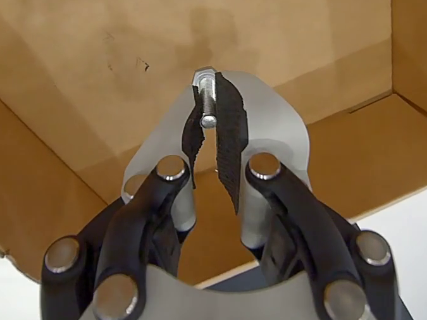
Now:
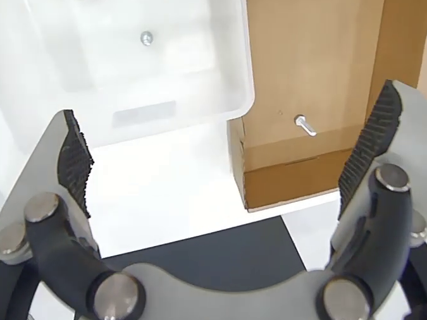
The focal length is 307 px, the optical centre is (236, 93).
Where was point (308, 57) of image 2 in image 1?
out of view
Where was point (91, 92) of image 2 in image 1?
out of view
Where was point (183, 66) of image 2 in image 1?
out of view
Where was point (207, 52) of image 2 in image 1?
out of view
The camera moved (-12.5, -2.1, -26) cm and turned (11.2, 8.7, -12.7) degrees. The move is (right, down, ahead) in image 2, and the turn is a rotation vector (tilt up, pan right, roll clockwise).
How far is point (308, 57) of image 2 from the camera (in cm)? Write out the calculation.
Same point in image 1: out of view, so can't triangulate
Depth by eye ≈ 37.8 cm
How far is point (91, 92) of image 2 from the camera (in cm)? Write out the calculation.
Same point in image 1: out of view, so can't triangulate
Depth by eye ≈ 32.8 cm
